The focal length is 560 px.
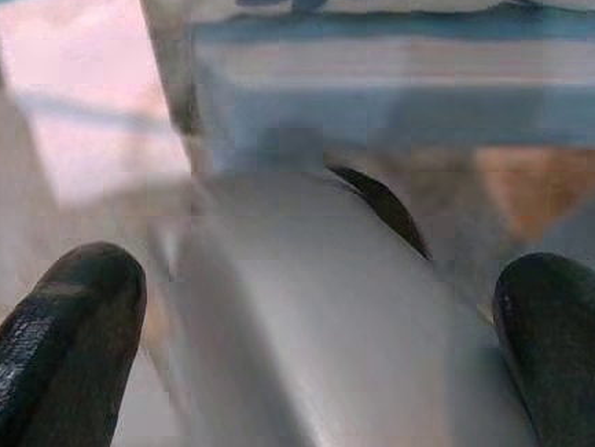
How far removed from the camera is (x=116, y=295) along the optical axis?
8.4 centimetres

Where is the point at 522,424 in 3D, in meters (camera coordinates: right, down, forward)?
(0.035, 0.032, 0.087)

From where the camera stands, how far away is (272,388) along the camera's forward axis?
0.097 metres

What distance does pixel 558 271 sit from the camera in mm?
89

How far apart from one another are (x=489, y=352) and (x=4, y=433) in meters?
0.077

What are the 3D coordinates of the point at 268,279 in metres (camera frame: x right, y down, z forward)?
(-0.006, 0.012, 0.114)

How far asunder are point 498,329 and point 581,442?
0.029 meters

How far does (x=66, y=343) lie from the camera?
0.068 metres

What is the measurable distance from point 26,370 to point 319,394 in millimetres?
46

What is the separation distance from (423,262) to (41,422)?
0.090m

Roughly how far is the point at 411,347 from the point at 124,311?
49 millimetres

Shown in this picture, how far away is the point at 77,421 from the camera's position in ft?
0.231

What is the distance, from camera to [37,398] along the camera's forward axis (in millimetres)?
60

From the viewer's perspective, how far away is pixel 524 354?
8.9cm

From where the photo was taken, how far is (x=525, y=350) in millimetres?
89

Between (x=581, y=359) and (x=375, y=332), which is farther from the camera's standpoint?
(x=375, y=332)

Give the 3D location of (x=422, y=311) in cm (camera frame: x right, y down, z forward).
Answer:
(2.4, 1.7, 10.6)

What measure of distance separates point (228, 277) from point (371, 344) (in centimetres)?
3.8

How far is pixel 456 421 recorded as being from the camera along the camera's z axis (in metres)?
0.087
